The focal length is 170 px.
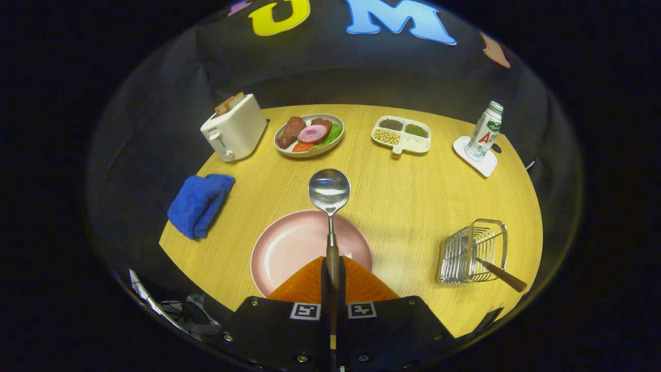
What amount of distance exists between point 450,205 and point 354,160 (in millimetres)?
247

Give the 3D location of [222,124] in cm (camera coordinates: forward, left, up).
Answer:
(32.6, 28.3, 19.9)

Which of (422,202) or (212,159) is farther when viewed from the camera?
(212,159)

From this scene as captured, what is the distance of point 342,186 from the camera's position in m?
0.16

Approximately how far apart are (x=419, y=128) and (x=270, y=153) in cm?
44.4

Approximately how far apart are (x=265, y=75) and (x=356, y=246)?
79.9cm

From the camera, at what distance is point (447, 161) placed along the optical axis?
352 millimetres

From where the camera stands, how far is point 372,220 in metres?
0.30

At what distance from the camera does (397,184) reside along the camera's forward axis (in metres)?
0.34

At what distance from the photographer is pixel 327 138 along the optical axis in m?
0.44

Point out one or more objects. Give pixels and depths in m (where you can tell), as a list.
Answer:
- bottle (484, 132)
- toaster (233, 129): 0.357 m
- bench (413, 196): 0.312 m
- spoon (328, 190): 0.162 m

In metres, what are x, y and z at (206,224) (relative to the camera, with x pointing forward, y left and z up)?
(0.303, 0.294, -0.084)

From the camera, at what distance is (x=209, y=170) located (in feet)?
1.51

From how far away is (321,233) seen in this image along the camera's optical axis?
0.927 feet

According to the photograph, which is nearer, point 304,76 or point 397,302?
point 397,302

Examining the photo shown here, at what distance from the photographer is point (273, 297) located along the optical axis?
7.5cm

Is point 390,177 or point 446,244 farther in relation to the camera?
point 390,177

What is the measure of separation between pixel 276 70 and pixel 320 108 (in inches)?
11.32
